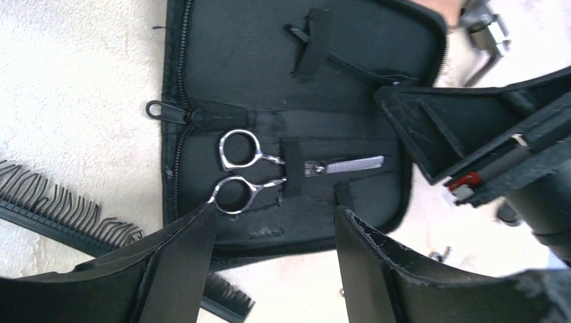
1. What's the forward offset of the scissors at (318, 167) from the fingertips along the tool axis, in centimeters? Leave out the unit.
6.1
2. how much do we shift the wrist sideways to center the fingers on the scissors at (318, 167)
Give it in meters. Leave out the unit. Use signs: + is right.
0.029
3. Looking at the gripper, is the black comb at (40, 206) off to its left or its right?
left
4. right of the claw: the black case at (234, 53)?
no
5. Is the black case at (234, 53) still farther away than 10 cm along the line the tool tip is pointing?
no
